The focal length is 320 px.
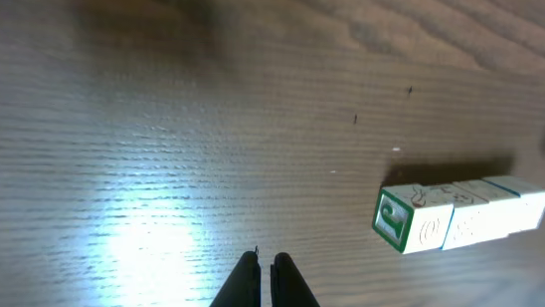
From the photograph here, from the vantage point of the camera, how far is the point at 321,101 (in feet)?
0.552

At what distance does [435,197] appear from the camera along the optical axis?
0.195 m

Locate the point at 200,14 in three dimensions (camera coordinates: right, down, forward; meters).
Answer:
(-0.030, -0.058, 0.134)

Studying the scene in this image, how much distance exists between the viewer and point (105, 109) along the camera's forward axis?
13.2 centimetres

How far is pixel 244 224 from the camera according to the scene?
17.5cm

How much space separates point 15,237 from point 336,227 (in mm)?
164

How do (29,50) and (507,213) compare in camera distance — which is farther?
(507,213)

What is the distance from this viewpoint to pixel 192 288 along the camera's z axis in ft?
0.575

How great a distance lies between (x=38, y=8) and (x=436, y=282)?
304mm

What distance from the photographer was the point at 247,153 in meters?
0.162

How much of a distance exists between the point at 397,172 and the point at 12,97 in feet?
0.654

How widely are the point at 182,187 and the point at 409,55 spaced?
14.1 cm

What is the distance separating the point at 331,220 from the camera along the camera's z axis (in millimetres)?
197

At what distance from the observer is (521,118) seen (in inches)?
9.20

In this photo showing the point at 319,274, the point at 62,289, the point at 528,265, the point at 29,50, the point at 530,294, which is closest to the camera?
the point at 29,50

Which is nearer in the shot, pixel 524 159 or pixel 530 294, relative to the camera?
pixel 524 159

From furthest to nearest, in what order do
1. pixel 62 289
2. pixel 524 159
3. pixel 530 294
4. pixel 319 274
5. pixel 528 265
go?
pixel 530 294 → pixel 528 265 → pixel 524 159 → pixel 319 274 → pixel 62 289

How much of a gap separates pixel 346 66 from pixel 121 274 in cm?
15.4

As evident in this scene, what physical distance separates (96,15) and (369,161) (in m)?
0.155

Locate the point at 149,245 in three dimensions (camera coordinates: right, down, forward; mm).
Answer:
(-61, 45, 158)

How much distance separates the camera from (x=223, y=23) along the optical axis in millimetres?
138

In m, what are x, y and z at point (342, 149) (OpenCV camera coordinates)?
(0.039, -0.003, 0.183)

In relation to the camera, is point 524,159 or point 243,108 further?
point 524,159
